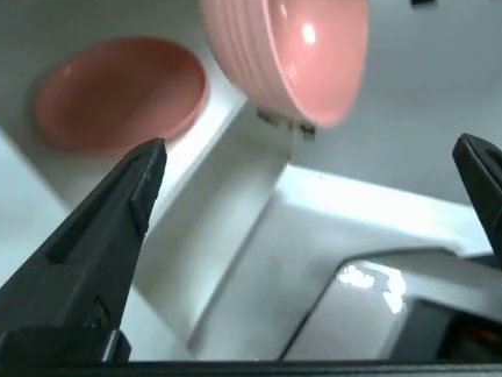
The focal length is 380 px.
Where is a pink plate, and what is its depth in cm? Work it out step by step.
Location: (122, 97)
Endpoints: (36, 121), (203, 70)
Size in the image = √((203 − 36)² + (121 − 70)²) = 175 px
Actual size ≈ 17.0 cm
Distance = focal length × actual size / size in the image = 380 × 17.0 / 175 = 36.9 cm
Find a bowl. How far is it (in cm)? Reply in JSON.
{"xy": [285, 20], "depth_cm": 30.9}
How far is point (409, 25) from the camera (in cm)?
47.5
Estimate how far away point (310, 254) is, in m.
0.759
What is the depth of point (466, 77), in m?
0.512
